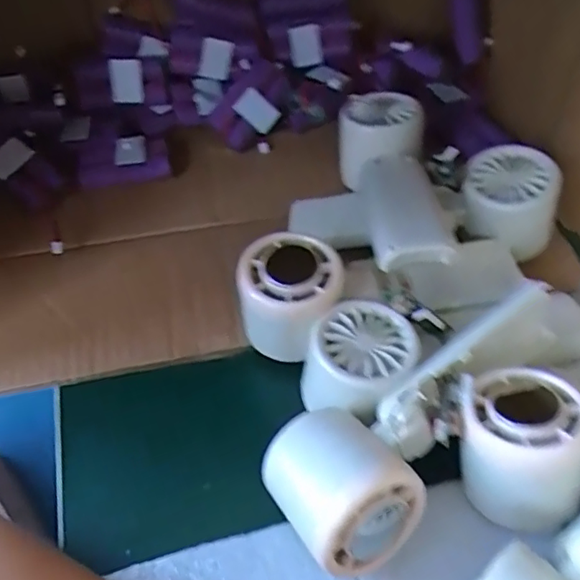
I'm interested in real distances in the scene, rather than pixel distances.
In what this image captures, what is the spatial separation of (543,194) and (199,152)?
249 mm

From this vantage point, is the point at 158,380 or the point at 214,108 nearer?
the point at 158,380

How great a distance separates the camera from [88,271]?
384 millimetres

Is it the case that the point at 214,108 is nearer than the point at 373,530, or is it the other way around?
the point at 373,530

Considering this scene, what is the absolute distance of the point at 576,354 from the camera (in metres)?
0.32

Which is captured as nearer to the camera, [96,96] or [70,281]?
[70,281]

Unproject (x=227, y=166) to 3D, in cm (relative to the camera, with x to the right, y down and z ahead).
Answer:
(-4.8, -9.5, 44.2)

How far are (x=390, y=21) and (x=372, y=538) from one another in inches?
14.75

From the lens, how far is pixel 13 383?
33.2cm

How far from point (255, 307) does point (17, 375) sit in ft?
0.49

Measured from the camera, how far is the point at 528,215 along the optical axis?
339 millimetres

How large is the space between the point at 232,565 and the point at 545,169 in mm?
275

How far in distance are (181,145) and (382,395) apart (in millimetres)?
266

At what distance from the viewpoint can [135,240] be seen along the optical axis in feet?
1.30

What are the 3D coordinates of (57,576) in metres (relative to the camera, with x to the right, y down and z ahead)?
(-0.097, 0.120, 0.240)

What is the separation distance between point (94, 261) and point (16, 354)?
7.8cm

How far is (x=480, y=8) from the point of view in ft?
1.41

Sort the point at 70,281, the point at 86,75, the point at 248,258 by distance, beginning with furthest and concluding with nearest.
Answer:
the point at 86,75 > the point at 70,281 > the point at 248,258

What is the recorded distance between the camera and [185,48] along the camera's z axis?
43.3 centimetres

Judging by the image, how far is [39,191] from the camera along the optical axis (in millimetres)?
406

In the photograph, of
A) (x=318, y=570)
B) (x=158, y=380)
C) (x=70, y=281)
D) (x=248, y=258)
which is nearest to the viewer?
(x=318, y=570)

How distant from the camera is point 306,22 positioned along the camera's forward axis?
43.3 cm

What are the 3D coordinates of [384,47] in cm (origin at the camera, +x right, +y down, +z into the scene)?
(7.4, -19.0, 45.0)
